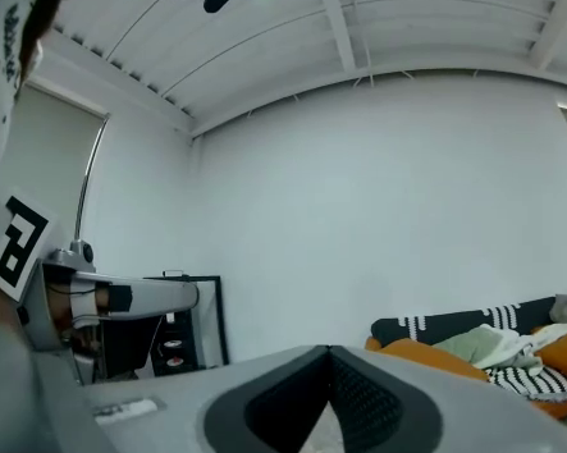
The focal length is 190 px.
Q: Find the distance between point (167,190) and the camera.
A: 199 cm
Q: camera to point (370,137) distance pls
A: 137 cm
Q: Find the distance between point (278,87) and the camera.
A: 168 cm
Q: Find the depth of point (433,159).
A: 111 cm
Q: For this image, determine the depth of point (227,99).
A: 193 cm
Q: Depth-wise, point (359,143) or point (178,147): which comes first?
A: Point (359,143)
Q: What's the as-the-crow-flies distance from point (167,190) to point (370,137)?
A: 202 cm
